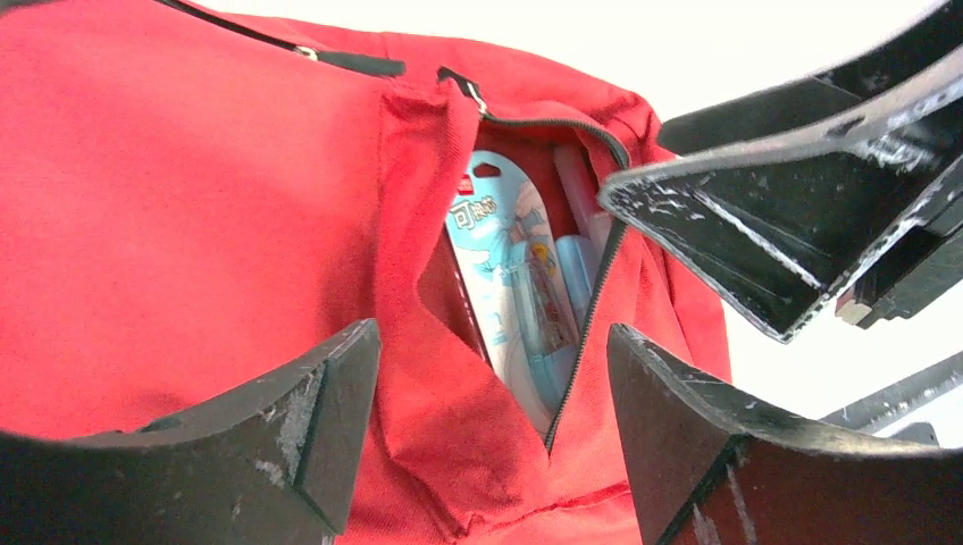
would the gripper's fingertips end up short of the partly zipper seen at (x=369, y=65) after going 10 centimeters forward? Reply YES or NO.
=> YES
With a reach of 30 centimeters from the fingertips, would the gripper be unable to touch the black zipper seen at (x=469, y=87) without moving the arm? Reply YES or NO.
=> NO
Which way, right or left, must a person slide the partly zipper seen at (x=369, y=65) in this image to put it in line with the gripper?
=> right
